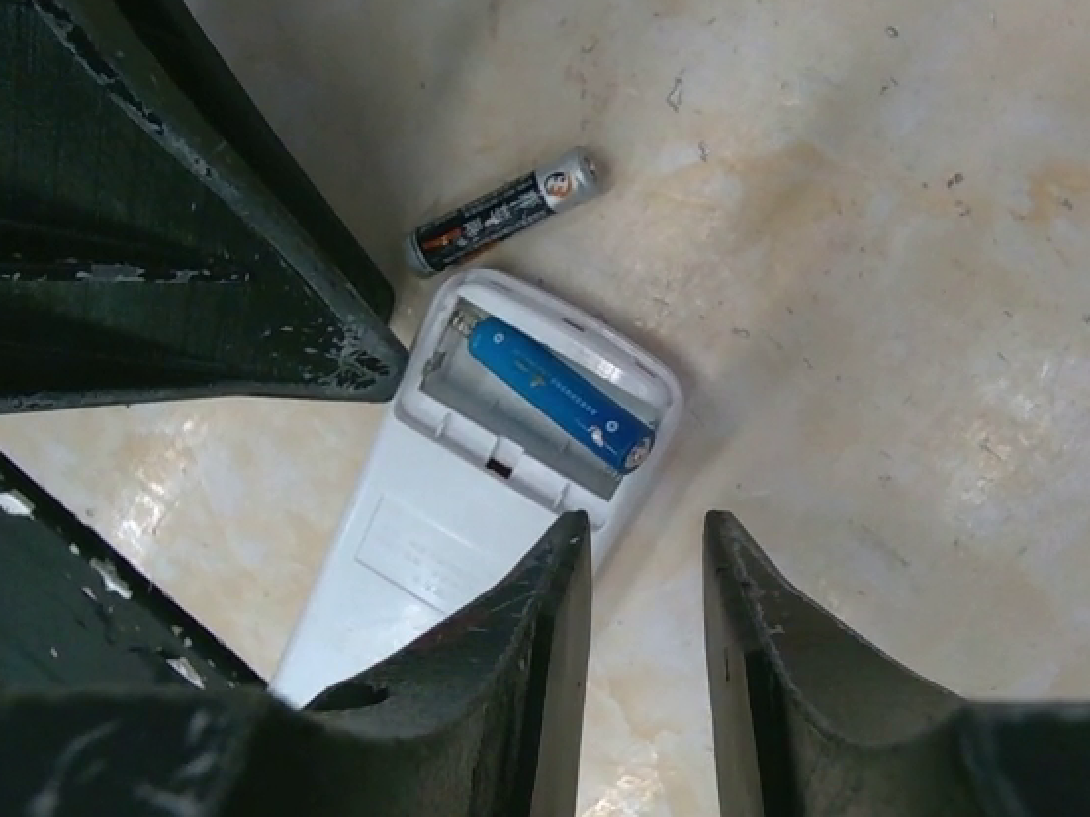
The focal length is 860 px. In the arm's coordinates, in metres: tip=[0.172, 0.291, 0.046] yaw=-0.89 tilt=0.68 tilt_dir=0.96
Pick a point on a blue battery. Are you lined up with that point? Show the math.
Blue battery: pixel (515, 357)
Spot straight below the gripper: (684, 475)
Gap right in the picture ≈ -0.031 m
Gap up in the picture ≈ 0.027 m
Picture right, in the arm's axes = (cos(yaw), sin(yaw)) = (cos(-0.89), sin(-0.89)) = (0.629, -0.777)
Picture up, in the arm's axes = (-sin(yaw), cos(yaw)) = (0.777, 0.629)
Move = gap right × picture right + gap up × picture up = -0.031 × (0.629, -0.777) + 0.027 × (0.777, 0.629) = (0.001, 0.041) m
Target = tip + move = (0.172, 0.291) + (0.001, 0.041) = (0.173, 0.332) m
Length of the move = √(0.001² + 0.041²) = 0.041 m
Lined up (within 0.02 m)? 0.041 ≥ 0.02, so no
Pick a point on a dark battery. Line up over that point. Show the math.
Dark battery: pixel (452, 238)
Spot straight below the gripper: (684, 475)
Gap right in the picture ≈ -0.046 m
Gap up in the picture ≈ 0.049 m
Picture right, in the arm's axes = (cos(yaw), sin(yaw)) = (cos(-0.89), sin(-0.89)) = (0.629, -0.777)
Picture up, in the arm's axes = (-sin(yaw), cos(yaw)) = (0.777, 0.629)
Move = gap right × picture right + gap up × picture up = -0.046 × (0.629, -0.777) + 0.049 × (0.777, 0.629) = (0.009, 0.067) m
Target = tip + move = (0.172, 0.291) + (0.009, 0.067) = (0.181, 0.358) m
Length of the move = √(0.009² + 0.067²) = 0.068 m
Already lined up (within 0.02 m)? 0.068 ≥ 0.02, so no
